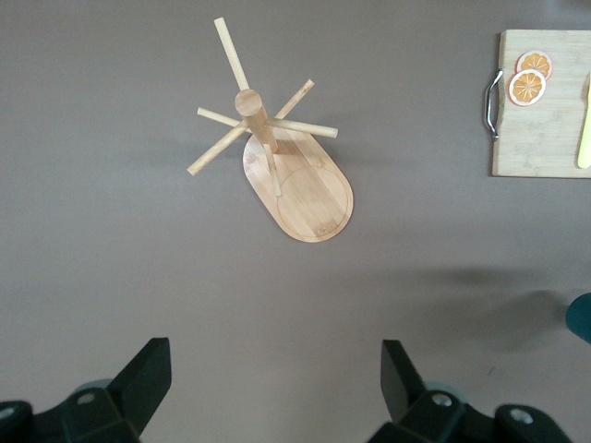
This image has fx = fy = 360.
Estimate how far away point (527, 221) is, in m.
0.624
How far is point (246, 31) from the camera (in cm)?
59.5
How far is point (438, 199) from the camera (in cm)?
62.0
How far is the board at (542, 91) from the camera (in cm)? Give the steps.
Real size ≈ 23.7 cm
Edges: (541, 176), (544, 30)
Size in the image = √((544 − 541)² + (176 − 30)²) = 146 px
Distance from the camera = focal length × real size ÷ size in the image = 360 × 23.7 ÷ 146 = 58.4 cm
